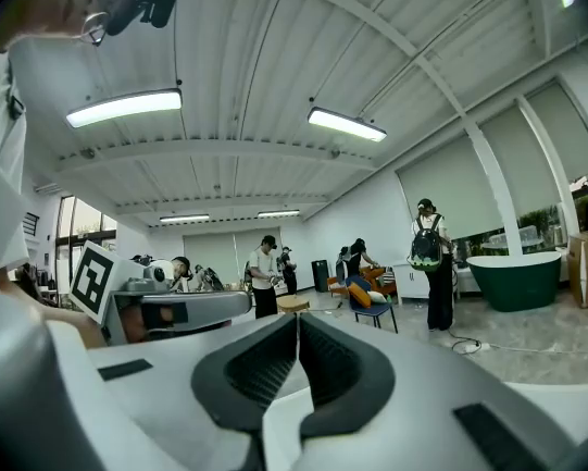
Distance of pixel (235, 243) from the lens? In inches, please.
199.6 inches, roughly.

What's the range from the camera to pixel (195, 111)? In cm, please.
It's about 142.1 centimeters away.

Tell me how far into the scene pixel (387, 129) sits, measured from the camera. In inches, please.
Roughly 86.2 inches from the viewpoint.

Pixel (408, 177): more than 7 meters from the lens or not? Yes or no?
no

